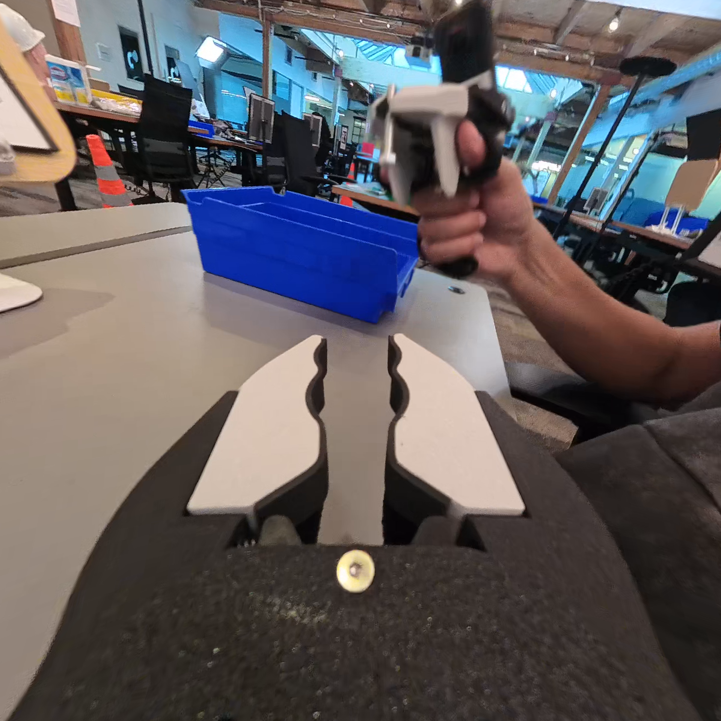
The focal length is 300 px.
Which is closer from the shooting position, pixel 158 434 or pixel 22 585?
pixel 22 585

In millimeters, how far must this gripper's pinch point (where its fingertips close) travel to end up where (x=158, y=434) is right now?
163

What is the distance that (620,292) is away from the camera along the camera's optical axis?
2.489 m

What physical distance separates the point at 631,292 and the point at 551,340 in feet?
9.570

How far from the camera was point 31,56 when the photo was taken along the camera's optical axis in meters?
1.603

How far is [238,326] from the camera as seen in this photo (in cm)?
33.8

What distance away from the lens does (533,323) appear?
0.357m

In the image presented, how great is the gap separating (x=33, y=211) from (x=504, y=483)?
369.4cm

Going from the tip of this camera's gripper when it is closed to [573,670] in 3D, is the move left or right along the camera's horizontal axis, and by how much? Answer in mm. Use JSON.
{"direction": "right", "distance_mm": 29}

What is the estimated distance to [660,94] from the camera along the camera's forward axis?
15.768 feet

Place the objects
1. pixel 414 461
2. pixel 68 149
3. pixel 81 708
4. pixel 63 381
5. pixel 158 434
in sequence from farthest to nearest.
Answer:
pixel 68 149, pixel 63 381, pixel 158 434, pixel 414 461, pixel 81 708

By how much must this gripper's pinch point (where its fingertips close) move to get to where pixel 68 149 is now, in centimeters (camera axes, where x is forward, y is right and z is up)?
(14.0, -27.2, 18.7)

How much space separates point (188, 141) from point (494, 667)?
3.558m

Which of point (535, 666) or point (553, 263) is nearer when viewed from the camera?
point (535, 666)

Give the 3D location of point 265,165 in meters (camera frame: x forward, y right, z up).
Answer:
(3.081, -0.969, 1.983)

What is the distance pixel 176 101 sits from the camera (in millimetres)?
2279

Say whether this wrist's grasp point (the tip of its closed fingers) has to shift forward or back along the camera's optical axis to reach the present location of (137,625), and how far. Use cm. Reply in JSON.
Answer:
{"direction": "back", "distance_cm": 10.0}

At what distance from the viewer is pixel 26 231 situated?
431 millimetres

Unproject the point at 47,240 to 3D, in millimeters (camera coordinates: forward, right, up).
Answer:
(420, -435, 166)

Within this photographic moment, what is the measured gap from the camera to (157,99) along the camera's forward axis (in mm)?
2155

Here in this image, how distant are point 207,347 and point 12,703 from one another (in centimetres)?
23.4

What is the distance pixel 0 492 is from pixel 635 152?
761.8cm

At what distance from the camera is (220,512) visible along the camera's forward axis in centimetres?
6.1

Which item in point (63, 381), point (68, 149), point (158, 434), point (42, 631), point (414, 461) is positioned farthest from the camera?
point (68, 149)

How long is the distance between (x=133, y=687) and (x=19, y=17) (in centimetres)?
257.9

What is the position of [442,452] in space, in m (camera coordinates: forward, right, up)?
(0.074, 0.020, -0.022)

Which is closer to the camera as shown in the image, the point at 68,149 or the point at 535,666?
the point at 535,666
